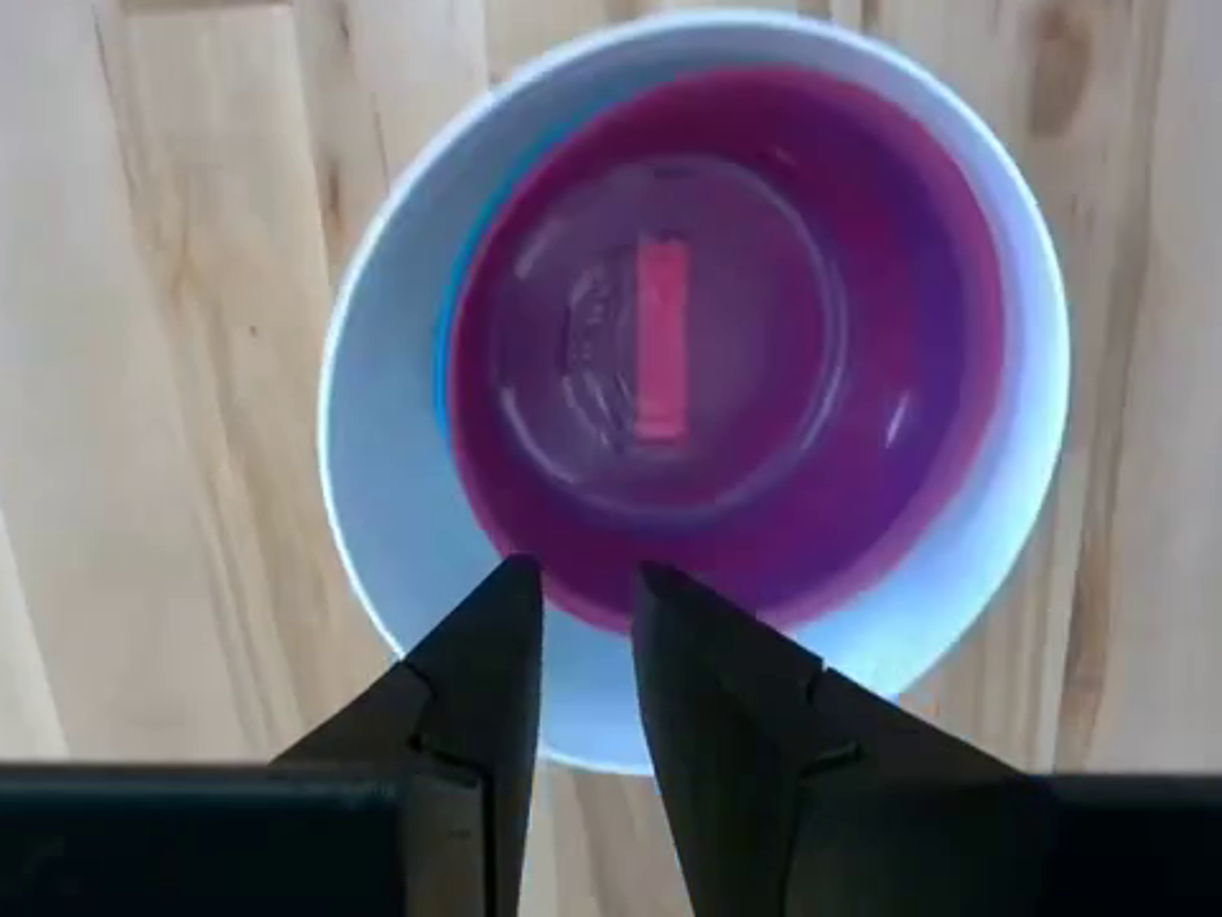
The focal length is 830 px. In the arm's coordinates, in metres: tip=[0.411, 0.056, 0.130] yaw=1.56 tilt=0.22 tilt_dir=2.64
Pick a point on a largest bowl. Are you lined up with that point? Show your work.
Largest bowl: pixel (413, 543)
Spot straight below the gripper: (526, 496)
Offset right in the picture ≈ -0.025 m
Offset up in the picture ≈ -0.006 m
Picture right, in the arm's axes = (cos(yaw), sin(yaw)) = (cos(1.56), sin(1.56)) = (0.011, 1.000)
Picture up, in the arm's axes = (-sin(yaw), cos(yaw)) = (-1.000, 0.011)
Move = offset right × picture right + offset up × picture up = -0.025 × (0.011, 1.000) + (-0.006) × (-1.000, 0.011) = (0.006, -0.025) m
Goal = tip + move = (0.411, 0.056) + (0.006, -0.025) = (0.417, 0.031) m
Length of the move = √(0.006² + (-0.025)²) = 0.026 m
Lined up (within 0.02 m)? 0.026 ≥ 0.02, so no
